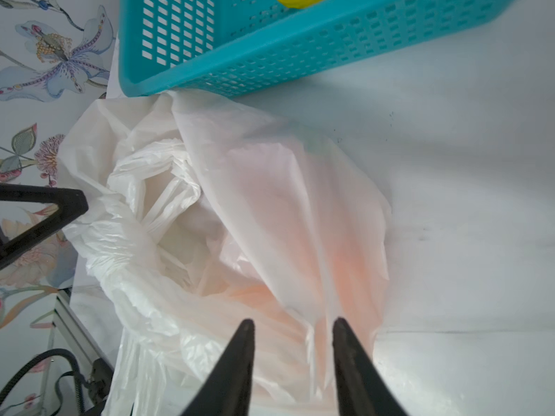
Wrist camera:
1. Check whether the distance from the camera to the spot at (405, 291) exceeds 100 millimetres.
Yes
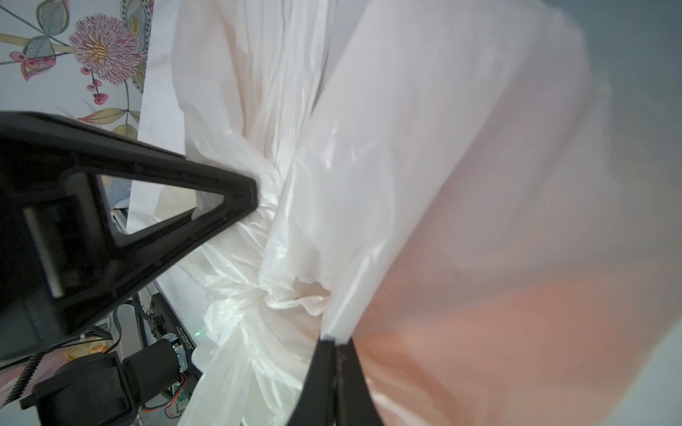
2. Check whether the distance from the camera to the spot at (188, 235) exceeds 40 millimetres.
Yes
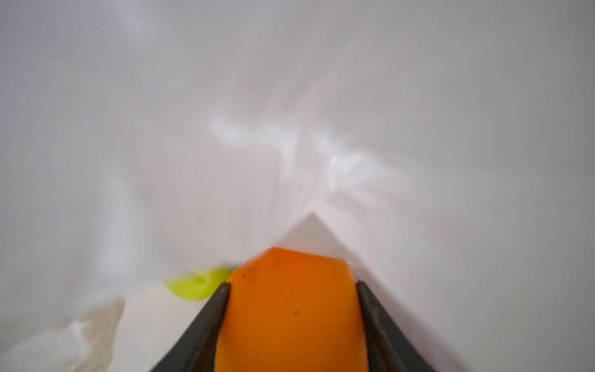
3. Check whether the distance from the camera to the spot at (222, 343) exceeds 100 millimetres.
No
